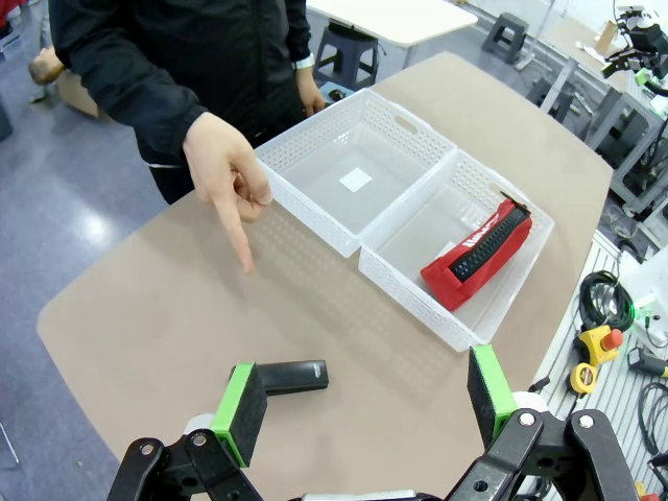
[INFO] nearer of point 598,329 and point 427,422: Point 427,422
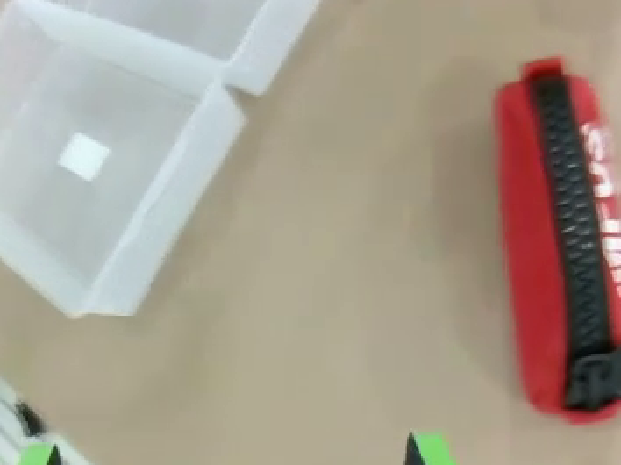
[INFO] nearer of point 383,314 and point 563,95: Point 563,95
